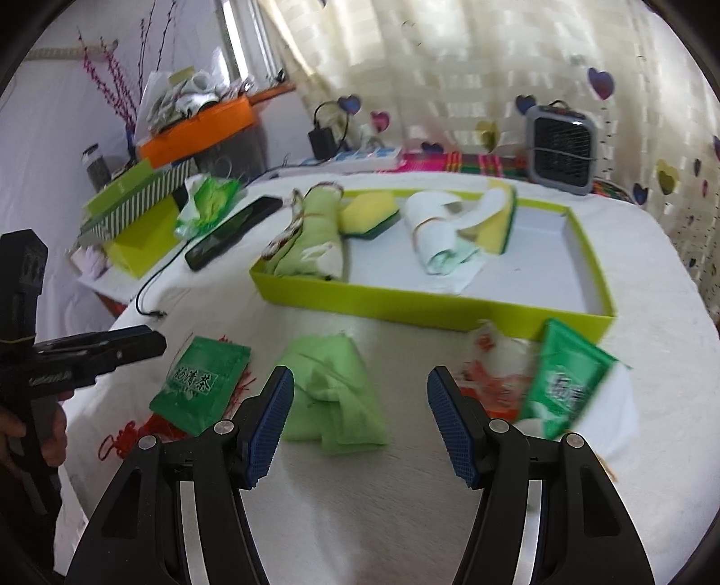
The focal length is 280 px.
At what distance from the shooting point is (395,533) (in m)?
0.10

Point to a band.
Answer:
(427,224)

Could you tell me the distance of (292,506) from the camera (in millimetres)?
119

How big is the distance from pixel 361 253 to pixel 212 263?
0.20m

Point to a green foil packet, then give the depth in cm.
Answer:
[563,378], 11.3 cm

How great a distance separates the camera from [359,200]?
27.6 centimetres

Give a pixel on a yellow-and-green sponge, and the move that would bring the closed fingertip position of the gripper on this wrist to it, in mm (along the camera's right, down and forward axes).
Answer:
(369, 216), offset (10, -118, 126)

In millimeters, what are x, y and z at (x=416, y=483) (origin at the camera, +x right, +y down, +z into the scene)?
(30, 94, 119)

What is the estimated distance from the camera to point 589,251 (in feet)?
0.54

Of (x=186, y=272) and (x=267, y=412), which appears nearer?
(x=267, y=412)

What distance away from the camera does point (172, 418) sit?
15.5 centimetres

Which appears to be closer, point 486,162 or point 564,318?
point 564,318

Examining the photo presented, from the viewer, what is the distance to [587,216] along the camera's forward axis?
9.68 inches

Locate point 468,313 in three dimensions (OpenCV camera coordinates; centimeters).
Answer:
(6.8, 0.7, 16.2)

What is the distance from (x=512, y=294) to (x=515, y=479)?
6.51 inches

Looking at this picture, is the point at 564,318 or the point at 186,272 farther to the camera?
the point at 186,272

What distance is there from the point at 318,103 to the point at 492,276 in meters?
0.51

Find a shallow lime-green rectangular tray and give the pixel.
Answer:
(432, 306)

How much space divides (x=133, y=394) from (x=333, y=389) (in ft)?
0.69

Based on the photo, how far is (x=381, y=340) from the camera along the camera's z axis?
0.621ft

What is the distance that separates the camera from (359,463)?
13.3cm
